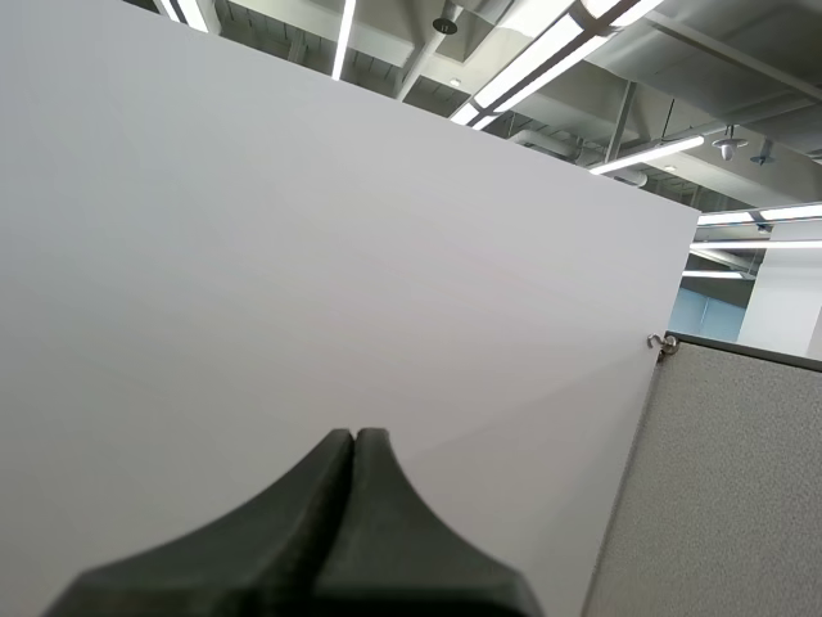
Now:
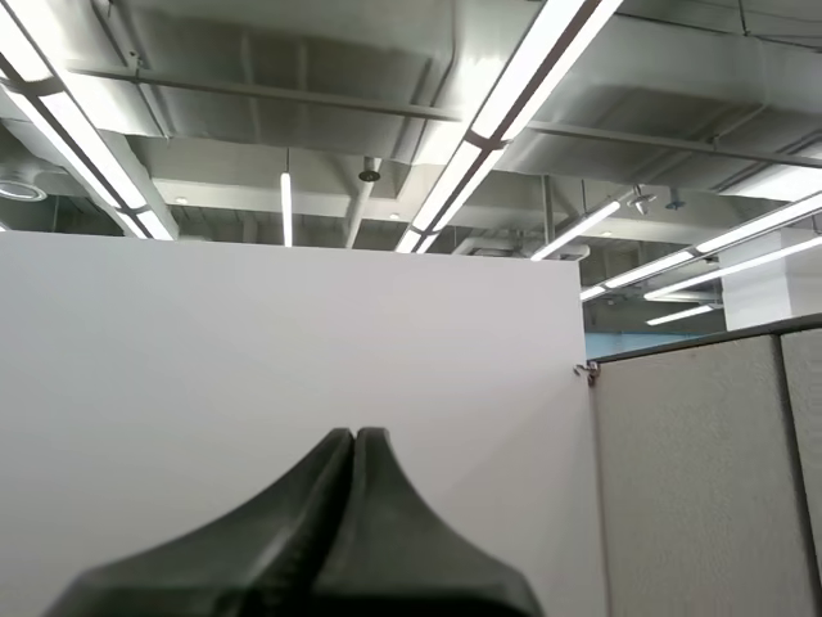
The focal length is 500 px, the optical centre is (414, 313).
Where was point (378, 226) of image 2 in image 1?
[433, 89]
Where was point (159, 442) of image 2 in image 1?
[138, 295]
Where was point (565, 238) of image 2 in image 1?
[628, 161]
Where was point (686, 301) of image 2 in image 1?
[719, 262]
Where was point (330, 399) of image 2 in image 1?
[356, 297]
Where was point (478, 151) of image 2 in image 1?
[578, 31]
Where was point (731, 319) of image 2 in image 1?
[757, 294]
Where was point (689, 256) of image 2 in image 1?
[748, 218]
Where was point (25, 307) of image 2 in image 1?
out of view
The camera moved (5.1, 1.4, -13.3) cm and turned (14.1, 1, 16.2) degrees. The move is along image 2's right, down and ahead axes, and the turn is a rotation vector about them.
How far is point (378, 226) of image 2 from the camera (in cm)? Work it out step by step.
Same point in image 1: (433, 89)
Lens distortion: small
Corrected for the turn = (433, 89) rotated by (-14.1, -1, -16.2) degrees = (381, 227)
Shift in x = 381 − 378 = 3 px, too small to triangulate
Depth ≈ 499.3 cm
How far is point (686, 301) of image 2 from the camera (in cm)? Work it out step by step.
Same point in image 1: (719, 262)
Lens distortion: small
Corrected for the turn = (719, 262) rotated by (-14.1, -1, -16.2) degrees = (694, 304)
Shift in x = 694 − 686 = 8 px, too small to triangulate
Depth ≈ 553.4 cm
